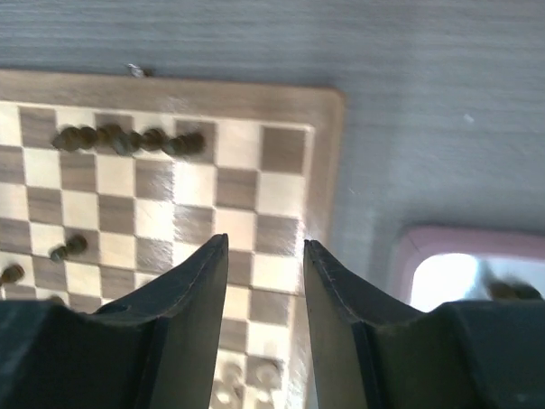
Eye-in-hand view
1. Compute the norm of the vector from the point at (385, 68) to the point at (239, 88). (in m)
0.099 m
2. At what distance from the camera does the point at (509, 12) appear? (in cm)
21.8 cm
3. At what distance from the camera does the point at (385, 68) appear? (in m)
0.236 m
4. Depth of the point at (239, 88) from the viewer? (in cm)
23.0 cm
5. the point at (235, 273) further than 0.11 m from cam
Yes
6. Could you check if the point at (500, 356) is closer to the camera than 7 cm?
Yes
